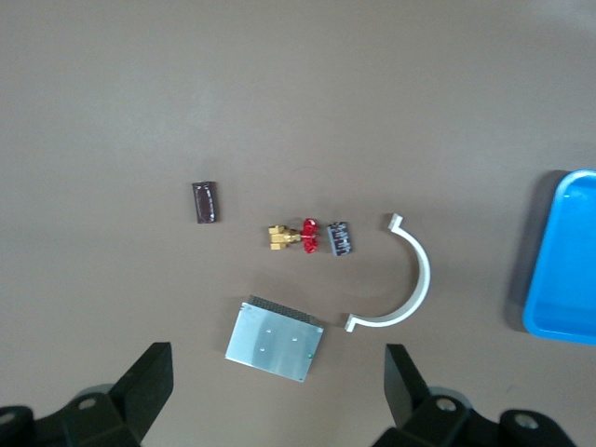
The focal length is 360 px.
Does the grey box @ 276,339 measure more than 2.1 inches in width? Yes or no?
Answer:
yes
The spot occupied by the grey box @ 276,339 is where the dark brown electrolytic capacitor @ 203,190 needs to end up; what move in the camera's left/right, up/down and forward/back directions gets it there?
Answer:
right: 4.2 inches, then down: 9.0 inches, then forward: 0.6 inches
